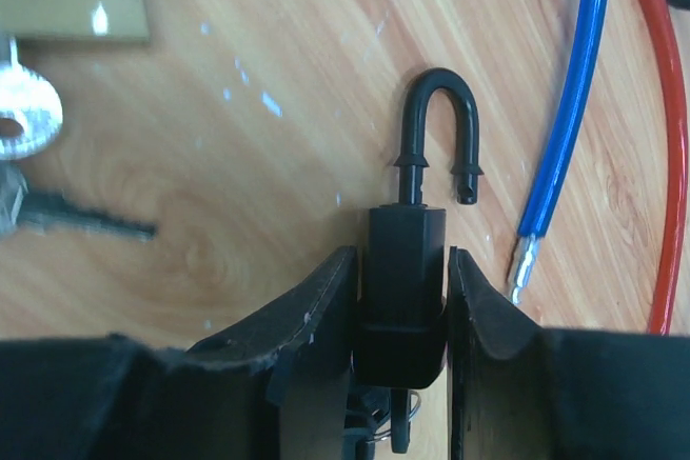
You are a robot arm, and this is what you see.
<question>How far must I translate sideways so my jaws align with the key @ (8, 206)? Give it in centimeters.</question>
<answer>8.3 cm to the left</answer>
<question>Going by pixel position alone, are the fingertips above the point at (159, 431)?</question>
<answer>yes</answer>
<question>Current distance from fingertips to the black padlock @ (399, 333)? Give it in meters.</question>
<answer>~0.027 m</answer>
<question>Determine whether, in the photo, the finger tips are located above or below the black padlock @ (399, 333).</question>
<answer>above</answer>
